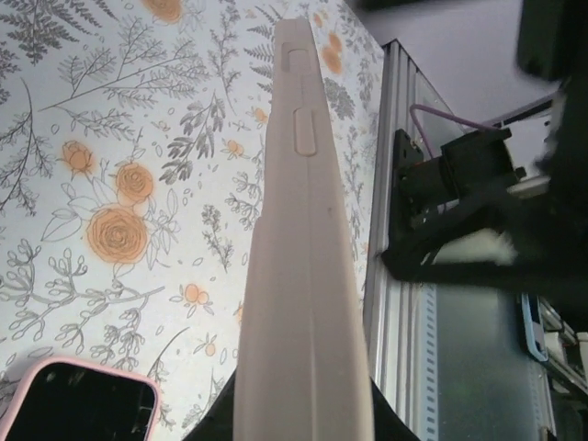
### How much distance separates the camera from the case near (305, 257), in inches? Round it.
3 inches

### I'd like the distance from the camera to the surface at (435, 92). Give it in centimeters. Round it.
78 centimeters

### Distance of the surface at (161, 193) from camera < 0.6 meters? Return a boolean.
true

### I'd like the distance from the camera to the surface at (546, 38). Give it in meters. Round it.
0.14 meters

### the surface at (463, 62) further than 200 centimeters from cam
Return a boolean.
false

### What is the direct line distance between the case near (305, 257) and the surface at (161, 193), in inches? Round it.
10 inches

